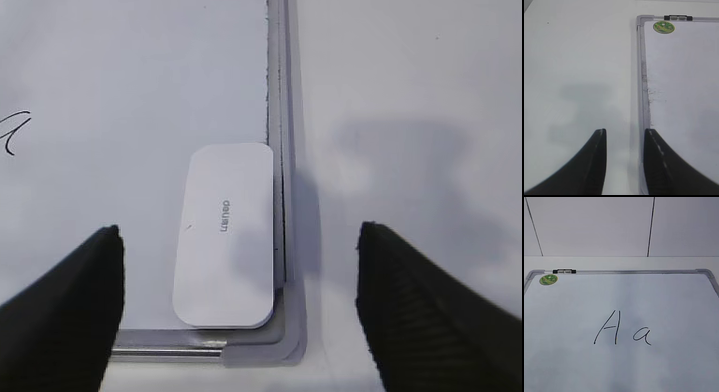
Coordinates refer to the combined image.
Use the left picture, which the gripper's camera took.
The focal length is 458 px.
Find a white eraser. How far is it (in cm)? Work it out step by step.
Location: (226, 234)
Edges: (179, 236), (272, 236)
Size in pixels = 272 - 179 = 93 px
Actual size: about 6.0 cm
Distance = focal length * actual size / size in pixels = 458 * 6.0 / 93 = 29.5 cm
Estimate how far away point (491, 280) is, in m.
0.296
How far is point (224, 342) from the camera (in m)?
0.275
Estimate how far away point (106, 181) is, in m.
0.365
